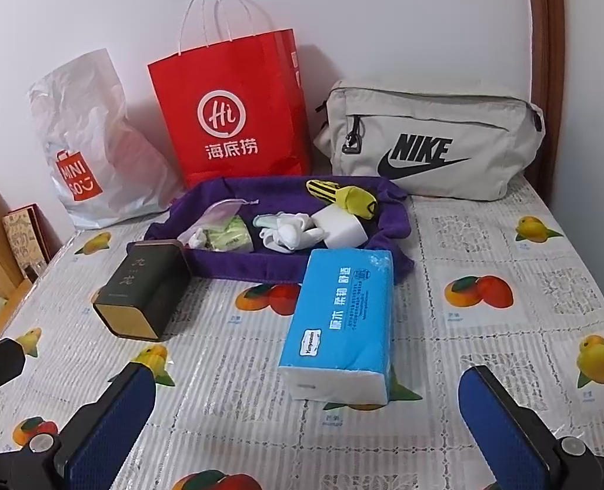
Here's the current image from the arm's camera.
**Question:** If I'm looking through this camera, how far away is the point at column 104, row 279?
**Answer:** 511mm

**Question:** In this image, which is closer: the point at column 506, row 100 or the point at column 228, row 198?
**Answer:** the point at column 506, row 100

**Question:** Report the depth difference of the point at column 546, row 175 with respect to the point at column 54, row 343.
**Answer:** 221mm

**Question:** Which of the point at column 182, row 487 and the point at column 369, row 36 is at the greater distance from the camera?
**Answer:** the point at column 369, row 36

